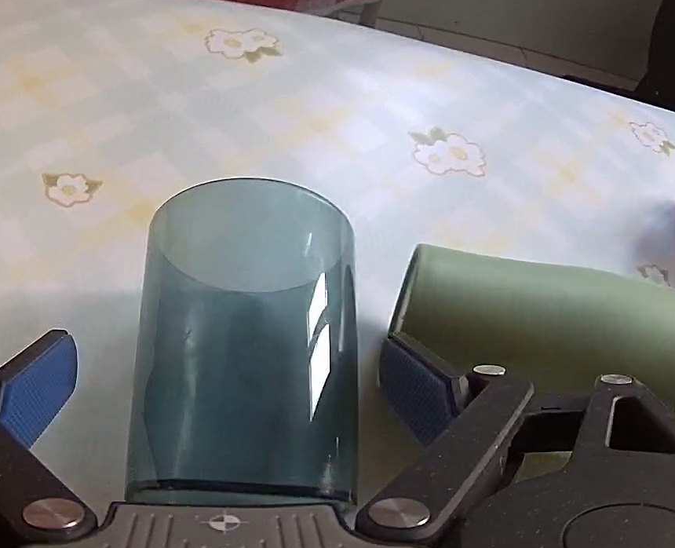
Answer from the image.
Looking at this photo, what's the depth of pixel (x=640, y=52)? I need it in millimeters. 1374 mm.
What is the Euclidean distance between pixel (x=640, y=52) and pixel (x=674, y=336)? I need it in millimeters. 1531 mm.
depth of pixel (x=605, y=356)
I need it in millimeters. 172 mm.
